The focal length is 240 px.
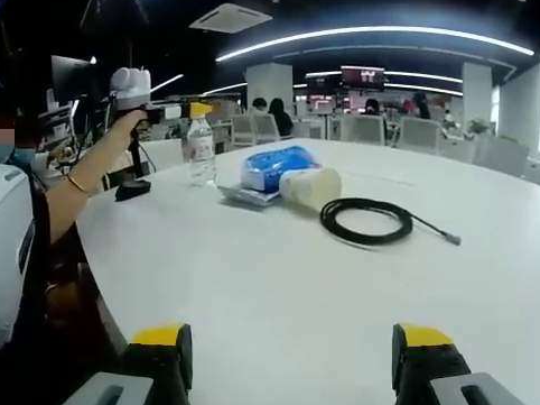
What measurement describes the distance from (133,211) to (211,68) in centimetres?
574.2

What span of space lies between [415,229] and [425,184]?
0.895ft

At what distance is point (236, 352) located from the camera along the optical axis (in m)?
0.148

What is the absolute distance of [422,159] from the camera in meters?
0.788

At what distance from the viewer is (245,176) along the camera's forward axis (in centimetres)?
44.9

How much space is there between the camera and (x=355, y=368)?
125 mm

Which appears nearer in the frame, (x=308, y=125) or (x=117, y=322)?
(x=117, y=322)

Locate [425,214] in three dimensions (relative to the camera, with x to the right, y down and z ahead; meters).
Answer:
(0.261, 0.016, 0.338)

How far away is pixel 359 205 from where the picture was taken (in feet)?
1.204

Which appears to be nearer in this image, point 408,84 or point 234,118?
point 234,118

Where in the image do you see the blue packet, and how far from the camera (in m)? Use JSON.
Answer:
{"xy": [277, 167], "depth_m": 0.429}

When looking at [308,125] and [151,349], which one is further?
[308,125]

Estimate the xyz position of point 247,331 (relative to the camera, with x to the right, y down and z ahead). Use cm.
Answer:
(-2.0, 10.2, 16.8)

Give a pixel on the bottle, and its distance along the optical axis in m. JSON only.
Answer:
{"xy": [201, 148], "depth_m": 0.516}

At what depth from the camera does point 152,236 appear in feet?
1.073

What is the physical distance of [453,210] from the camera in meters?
0.348

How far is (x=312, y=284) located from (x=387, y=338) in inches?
3.58

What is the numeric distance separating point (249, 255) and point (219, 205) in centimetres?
17.2

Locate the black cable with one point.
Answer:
(369, 221)

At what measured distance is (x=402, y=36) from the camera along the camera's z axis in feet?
11.346
